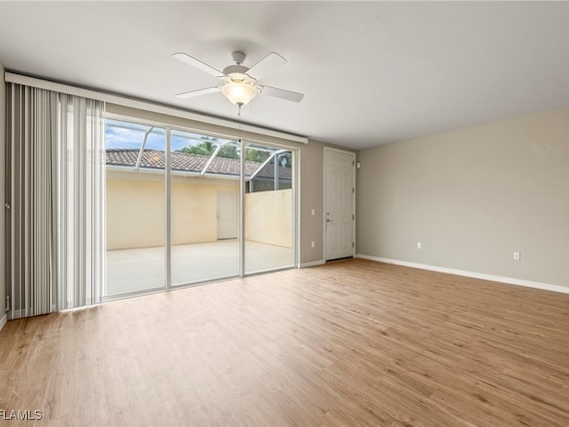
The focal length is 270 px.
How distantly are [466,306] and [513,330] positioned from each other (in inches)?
26.4

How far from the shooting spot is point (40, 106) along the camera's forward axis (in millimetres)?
3121

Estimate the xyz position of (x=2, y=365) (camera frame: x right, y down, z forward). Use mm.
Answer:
(-2144, 1156, 2127)

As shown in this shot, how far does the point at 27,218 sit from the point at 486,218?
6.50 meters

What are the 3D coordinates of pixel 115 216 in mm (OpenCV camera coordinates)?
(-2423, 35, 3964)

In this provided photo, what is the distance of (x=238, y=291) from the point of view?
4.02m

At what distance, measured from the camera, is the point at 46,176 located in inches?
124

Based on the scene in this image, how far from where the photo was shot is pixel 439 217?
17.0 ft

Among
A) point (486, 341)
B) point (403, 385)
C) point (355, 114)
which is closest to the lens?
point (403, 385)

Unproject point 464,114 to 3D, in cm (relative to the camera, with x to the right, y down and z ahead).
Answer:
(281, -154, 411)

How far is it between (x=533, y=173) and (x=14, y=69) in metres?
6.88

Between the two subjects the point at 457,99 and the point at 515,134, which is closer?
the point at 457,99

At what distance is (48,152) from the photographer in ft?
10.3

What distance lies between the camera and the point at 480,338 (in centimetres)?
245

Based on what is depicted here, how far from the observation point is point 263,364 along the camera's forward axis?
210 centimetres

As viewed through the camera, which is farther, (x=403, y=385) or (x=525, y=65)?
(x=525, y=65)

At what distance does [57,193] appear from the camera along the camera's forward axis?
3201mm

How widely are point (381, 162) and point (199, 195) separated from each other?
4.05 m

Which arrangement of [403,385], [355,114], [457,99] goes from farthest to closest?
[355,114], [457,99], [403,385]

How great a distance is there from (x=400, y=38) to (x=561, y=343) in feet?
9.99

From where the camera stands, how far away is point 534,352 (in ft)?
7.16

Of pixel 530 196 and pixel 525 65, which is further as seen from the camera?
pixel 530 196

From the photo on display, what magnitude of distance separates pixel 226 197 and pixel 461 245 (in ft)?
14.5
